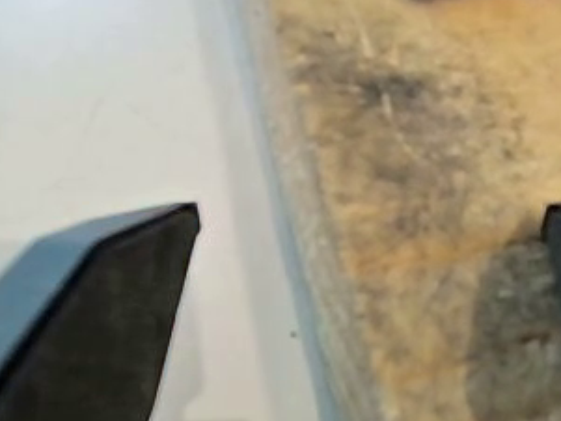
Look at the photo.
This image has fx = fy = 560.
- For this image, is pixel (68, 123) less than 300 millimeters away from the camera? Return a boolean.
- True
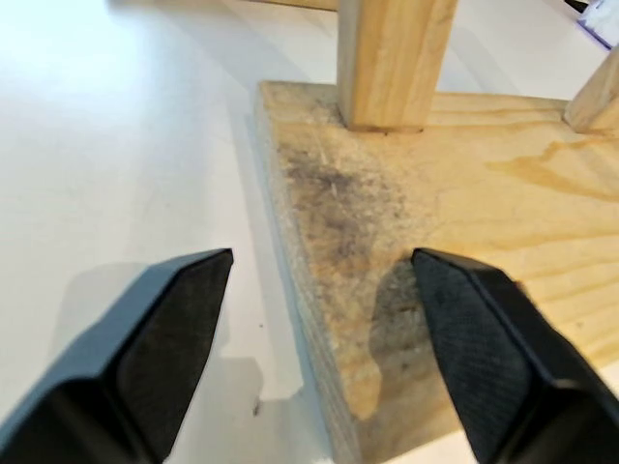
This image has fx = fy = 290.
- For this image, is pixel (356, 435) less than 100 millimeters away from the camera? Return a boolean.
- True
